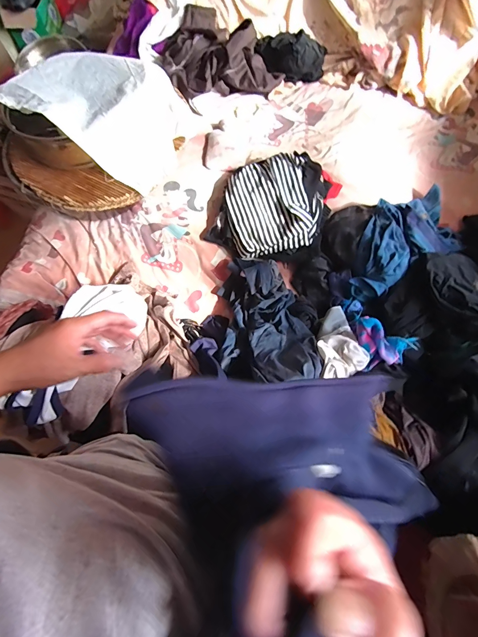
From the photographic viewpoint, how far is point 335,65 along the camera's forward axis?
120.8cm

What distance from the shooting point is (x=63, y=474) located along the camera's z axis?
289 mm

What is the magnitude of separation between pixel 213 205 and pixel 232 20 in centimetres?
78.4

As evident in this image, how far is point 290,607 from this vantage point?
13.1 centimetres

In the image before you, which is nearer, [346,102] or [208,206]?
[208,206]

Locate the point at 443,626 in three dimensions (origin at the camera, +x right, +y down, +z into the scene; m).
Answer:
(0.323, 0.485, 0.515)

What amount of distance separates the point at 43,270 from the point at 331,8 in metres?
1.33

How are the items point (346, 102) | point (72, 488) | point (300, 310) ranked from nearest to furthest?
point (72, 488), point (300, 310), point (346, 102)

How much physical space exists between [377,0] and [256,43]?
41.8cm

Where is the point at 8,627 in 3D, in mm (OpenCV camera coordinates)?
(-117, 157, 166)

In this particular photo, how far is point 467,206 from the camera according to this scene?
1001mm

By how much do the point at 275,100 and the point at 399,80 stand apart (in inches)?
16.91

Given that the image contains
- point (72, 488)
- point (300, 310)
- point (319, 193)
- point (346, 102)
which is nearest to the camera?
point (72, 488)

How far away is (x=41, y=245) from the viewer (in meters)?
1.03

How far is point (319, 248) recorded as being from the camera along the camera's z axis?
2.939ft

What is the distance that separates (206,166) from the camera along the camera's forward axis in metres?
1.10

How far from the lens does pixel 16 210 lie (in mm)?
1679

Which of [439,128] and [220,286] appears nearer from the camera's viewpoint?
[220,286]

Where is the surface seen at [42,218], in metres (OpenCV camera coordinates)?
(-0.640, -0.325, 1.063)

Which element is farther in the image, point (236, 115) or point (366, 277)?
point (236, 115)

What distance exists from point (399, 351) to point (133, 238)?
2.653ft

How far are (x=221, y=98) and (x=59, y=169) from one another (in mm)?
666

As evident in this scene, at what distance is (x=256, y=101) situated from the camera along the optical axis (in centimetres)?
119.4
